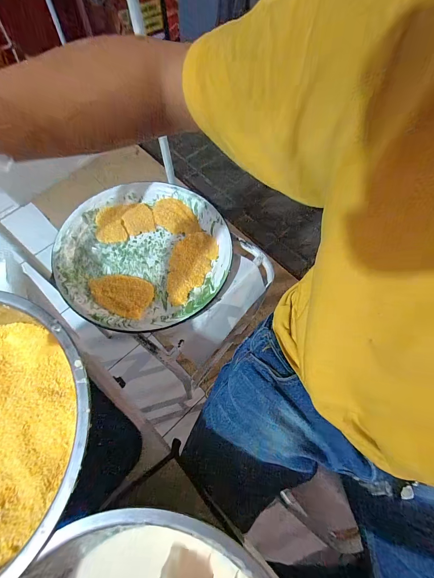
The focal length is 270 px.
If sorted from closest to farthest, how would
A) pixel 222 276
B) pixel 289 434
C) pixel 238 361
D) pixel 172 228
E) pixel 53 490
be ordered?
pixel 53 490 < pixel 289 434 < pixel 238 361 < pixel 222 276 < pixel 172 228

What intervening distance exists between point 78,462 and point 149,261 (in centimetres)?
42.3

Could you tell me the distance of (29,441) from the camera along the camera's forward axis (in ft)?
1.07

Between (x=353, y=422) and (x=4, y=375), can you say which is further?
(x=4, y=375)

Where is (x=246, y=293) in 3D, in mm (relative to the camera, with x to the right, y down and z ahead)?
(66, 14, 629)

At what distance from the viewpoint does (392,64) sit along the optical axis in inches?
5.20

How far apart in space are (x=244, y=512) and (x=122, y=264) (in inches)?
20.49

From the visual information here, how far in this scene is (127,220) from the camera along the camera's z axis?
0.66 m

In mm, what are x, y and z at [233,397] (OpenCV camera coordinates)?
(26, 178, 416)

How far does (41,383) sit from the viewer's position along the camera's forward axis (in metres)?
0.35

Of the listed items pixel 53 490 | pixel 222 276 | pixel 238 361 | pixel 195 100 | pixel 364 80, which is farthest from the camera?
pixel 222 276

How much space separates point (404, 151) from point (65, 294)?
561mm

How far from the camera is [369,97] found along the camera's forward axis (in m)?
0.14

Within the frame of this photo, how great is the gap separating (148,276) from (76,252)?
0.18m

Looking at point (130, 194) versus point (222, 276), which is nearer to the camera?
point (222, 276)

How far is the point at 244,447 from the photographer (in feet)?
1.21

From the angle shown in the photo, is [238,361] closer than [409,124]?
No

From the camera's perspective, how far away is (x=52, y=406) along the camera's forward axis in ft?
1.10

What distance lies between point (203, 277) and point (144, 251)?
0.497 feet

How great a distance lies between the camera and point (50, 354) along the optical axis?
379mm

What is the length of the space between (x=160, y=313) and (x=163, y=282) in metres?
0.07

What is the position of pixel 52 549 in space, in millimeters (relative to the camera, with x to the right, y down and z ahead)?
(-165, 260, 236)

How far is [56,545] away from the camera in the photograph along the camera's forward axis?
0.24m
